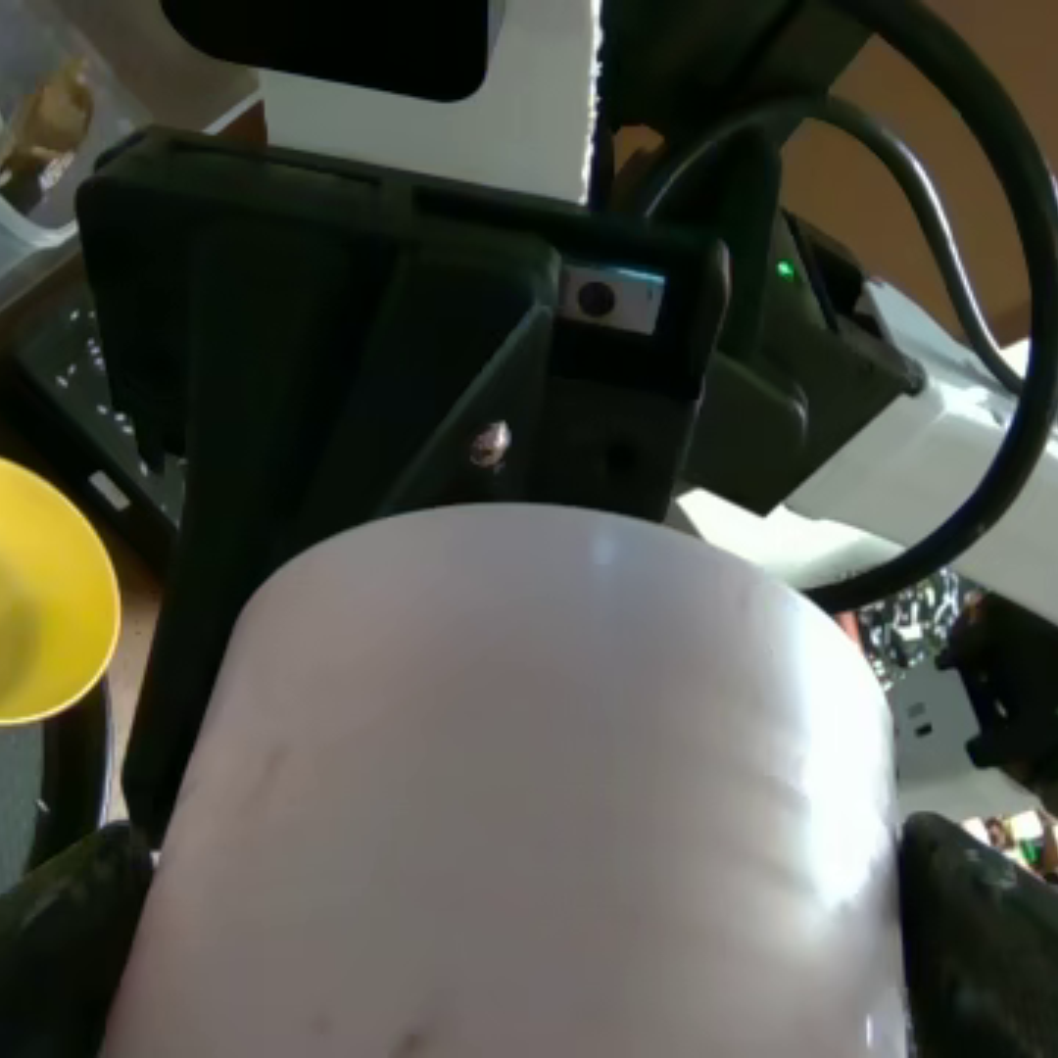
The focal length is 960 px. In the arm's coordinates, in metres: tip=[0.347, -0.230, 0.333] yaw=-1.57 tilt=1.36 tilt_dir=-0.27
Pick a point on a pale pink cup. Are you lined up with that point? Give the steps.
Pale pink cup: at (530, 794)
Where the gripper would land if lowered straight down: (524, 868)
Error right in the picture ≈ -0.020 m
Error up in the picture ≈ -0.007 m (as if seen from straight overhead; perspective puts the point's pixel above the landing spot)
Picture right, in the arm's axes = (cos(yaw), sin(yaw)) = (cos(-1.57), sin(-1.57)) = (0.001, -1.000)
Picture up, in the arm's axes = (-sin(yaw), cos(yaw)) = (1.000, 0.001)
Move = error right * picture right + error up * picture up = -0.020 * (0.001, -1.000) + (-0.007) * (1.000, 0.001) = (-0.007, 0.020) m
New position = tip + move = (0.347, -0.230) + (-0.007, 0.020) = (0.340, -0.210) m
Distance to move = sqrt((-0.007)^2 + 0.020^2) = 0.021 m
Lined up (within 0.02 m)? 0.021 >= 0.02, so no
